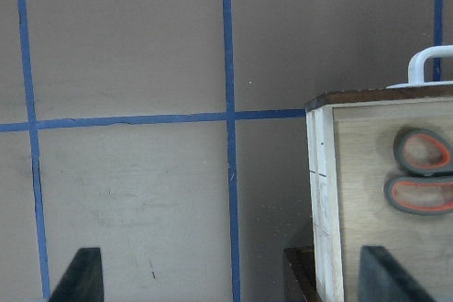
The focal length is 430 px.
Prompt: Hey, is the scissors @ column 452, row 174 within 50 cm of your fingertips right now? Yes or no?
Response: Yes

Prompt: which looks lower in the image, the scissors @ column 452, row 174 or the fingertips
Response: The fingertips

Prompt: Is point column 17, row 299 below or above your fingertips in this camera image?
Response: Below

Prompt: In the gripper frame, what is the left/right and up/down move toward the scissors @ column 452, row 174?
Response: Right by 21.0 cm and down by 3.3 cm

